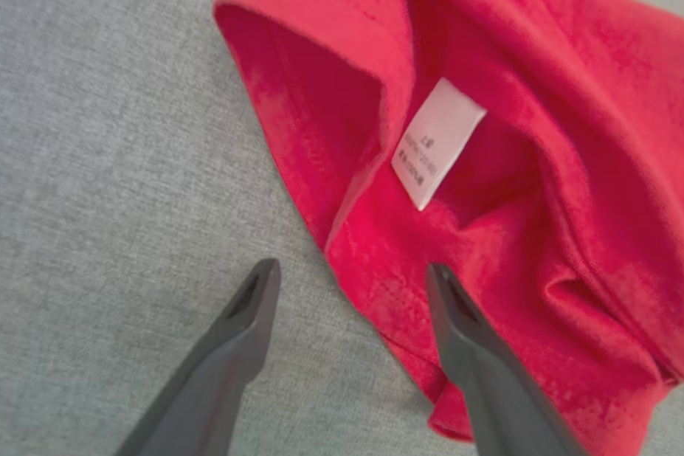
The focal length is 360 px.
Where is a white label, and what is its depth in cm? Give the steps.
Location: (446, 119)
Edge pixels: (404, 186), (463, 93)
Span in the image = √((463 − 404)² + (186 − 93)²) = 110 px
Real span ≈ 2.8 cm
Depth = focal length × real span / span in the image = 360 × 2.8 / 110 = 9.2 cm
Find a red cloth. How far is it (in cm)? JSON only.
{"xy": [614, 220], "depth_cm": 8.5}
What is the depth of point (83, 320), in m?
0.096
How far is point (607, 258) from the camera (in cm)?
8.8
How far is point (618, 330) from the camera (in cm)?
9.2
